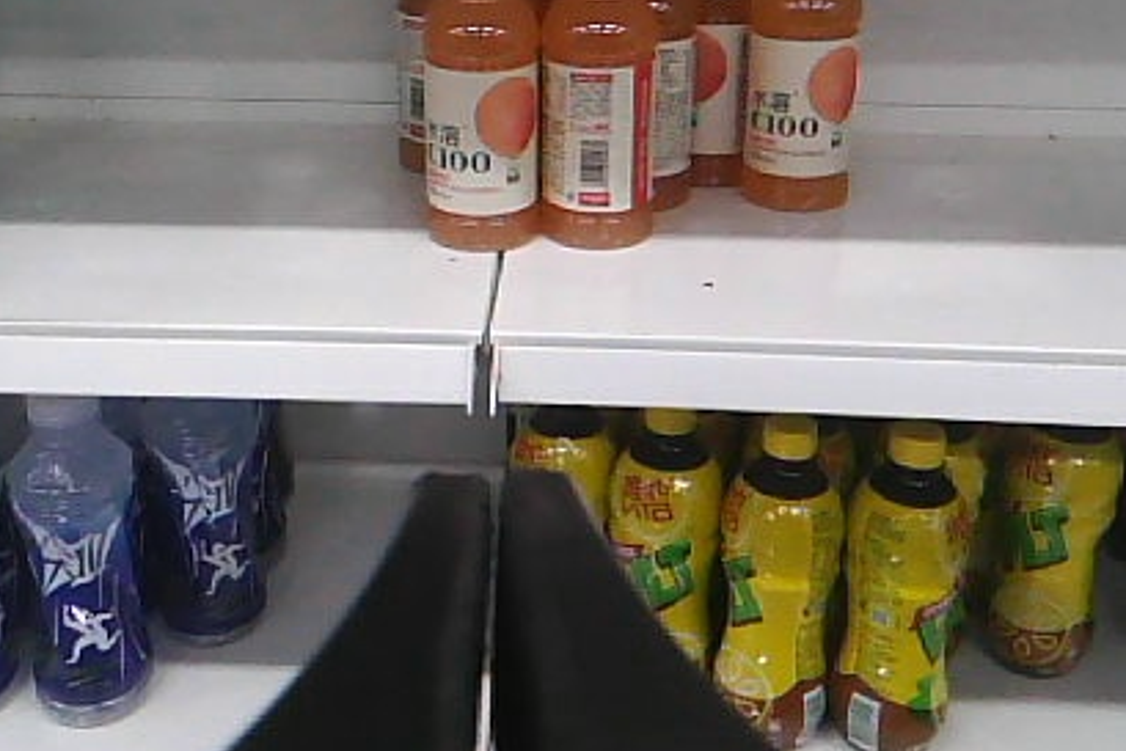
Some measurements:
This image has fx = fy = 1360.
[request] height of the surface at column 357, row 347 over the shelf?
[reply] 0.0 inches
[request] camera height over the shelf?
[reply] 12.2 inches
